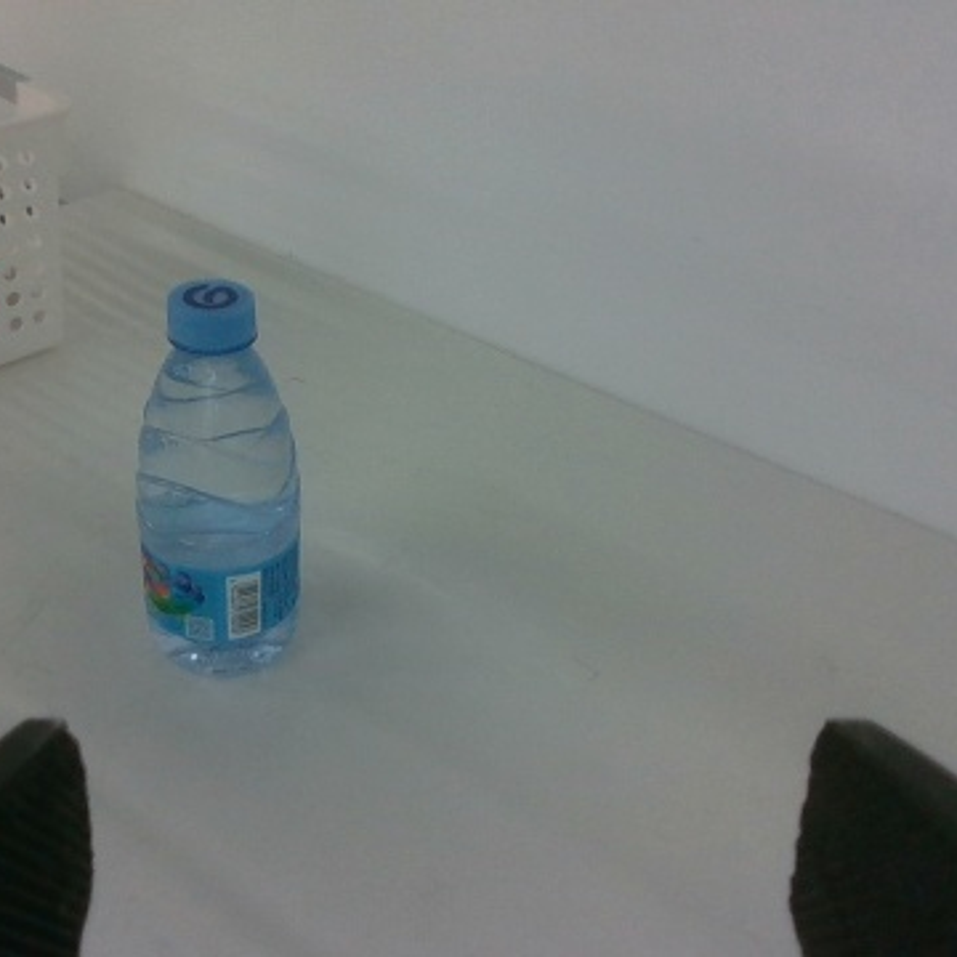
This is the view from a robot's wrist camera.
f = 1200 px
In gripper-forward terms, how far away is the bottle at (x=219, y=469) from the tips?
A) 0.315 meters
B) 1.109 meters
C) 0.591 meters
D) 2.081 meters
A)
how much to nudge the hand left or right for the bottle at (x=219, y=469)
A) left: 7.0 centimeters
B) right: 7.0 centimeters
A)
